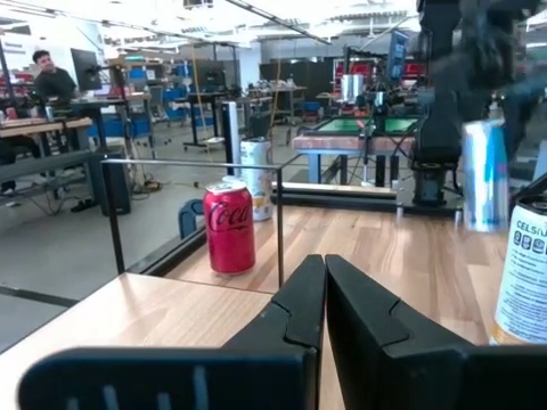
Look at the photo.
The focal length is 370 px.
what is distance of point (332, 148) to the camera I'd say 1.80 metres.
Could you check which is nearer to the camera, point (433, 140) or point (309, 30)? Point (433, 140) is closest.
Which is the closer of the two, point (121, 112) or point (348, 368)? That's point (348, 368).
From where the camera sits, does point (64, 190) lie nearer than point (270, 54)? yes
How far is point (332, 148) away from point (121, 112)? That's roughly 3.54 metres.
